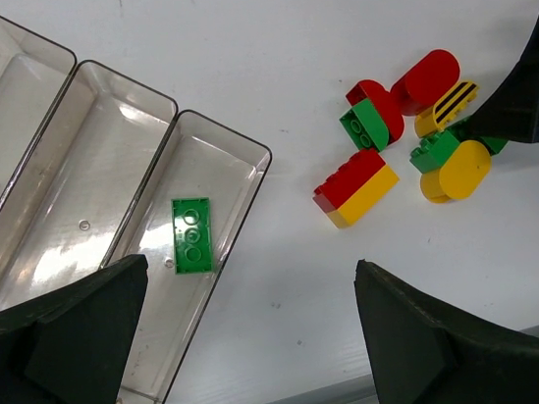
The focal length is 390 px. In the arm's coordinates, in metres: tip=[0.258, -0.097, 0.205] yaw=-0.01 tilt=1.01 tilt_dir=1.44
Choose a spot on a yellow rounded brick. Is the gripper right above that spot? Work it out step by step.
Yellow rounded brick: at (465, 169)
Where the gripper would land: (218, 269)
Gap right in the image ≈ 0.225 m
Gap up in the image ≈ 0.093 m
Image right, in the arm's axes = (cos(yaw), sin(yaw)) = (cos(-0.01), sin(-0.01)) = (1.000, -0.010)
Image up, in the arm's axes = (-sin(yaw), cos(yaw)) = (0.010, 1.000)
Move = gap right × image right + gap up × image up = 0.225 × (1.000, -0.010) + 0.093 × (0.010, 1.000) = (0.226, 0.091) m
Goal = tip + move = (0.258, -0.097) + (0.226, 0.091) = (0.484, -0.006) m
Length of the move = √(0.226² + 0.091²) = 0.244 m
Lined up (within 0.02 m)? 0.244 ≥ 0.02, so no
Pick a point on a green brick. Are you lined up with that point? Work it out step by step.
Green brick: at (190, 213)
Where the gripper would land: (218, 269)
Gap right in the image ≈ -0.023 m
Gap up in the image ≈ 0.047 m
Image right, in the arm's axes = (cos(yaw), sin(yaw)) = (cos(-0.01), sin(-0.01)) = (1.000, -0.010)
Image up, in the arm's axes = (-sin(yaw), cos(yaw)) = (0.010, 1.000)
Move = gap right × image right + gap up × image up = -0.023 × (1.000, -0.010) + 0.047 × (0.010, 1.000) = (-0.023, 0.047) m
Goal = tip + move = (0.258, -0.097) + (-0.023, 0.047) = (0.235, -0.050) m
Length of the move = √((-0.023)² + 0.047²) = 0.052 m
Lined up (within 0.02 m)? 0.052 ≥ 0.02, so no
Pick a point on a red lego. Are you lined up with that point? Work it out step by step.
Red lego: at (435, 74)
Where the gripper would land: (218, 269)
Gap right in the image ≈ 0.196 m
Gap up in the image ≈ 0.181 m
Image right, in the arm's axes = (cos(yaw), sin(yaw)) = (cos(-0.01), sin(-0.01)) = (1.000, -0.010)
Image up, in the arm's axes = (-sin(yaw), cos(yaw)) = (0.010, 1.000)
Move = gap right × image right + gap up × image up = 0.196 × (1.000, -0.010) + 0.181 × (0.010, 1.000) = (0.198, 0.179) m
Goal = tip + move = (0.258, -0.097) + (0.198, 0.179) = (0.456, 0.082) m
Length of the move = √(0.198² + 0.179²) = 0.267 m
Lined up (within 0.02 m)? 0.267 ≥ 0.02, so no
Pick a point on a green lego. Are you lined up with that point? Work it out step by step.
Green lego: at (363, 123)
Where the gripper would land: (218, 269)
Gap right in the image ≈ 0.125 m
Gap up in the image ≈ 0.129 m
Image right, in the arm's axes = (cos(yaw), sin(yaw)) = (cos(-0.01), sin(-0.01)) = (1.000, -0.010)
Image up, in the arm's axes = (-sin(yaw), cos(yaw)) = (0.010, 1.000)
Move = gap right × image right + gap up × image up = 0.125 × (1.000, -0.010) + 0.129 × (0.010, 1.000) = (0.126, 0.128) m
Goal = tip + move = (0.258, -0.097) + (0.126, 0.128) = (0.384, 0.031) m
Length of the move = √(0.126² + 0.128²) = 0.180 m
Lined up (within 0.02 m)? 0.180 ≥ 0.02, so no
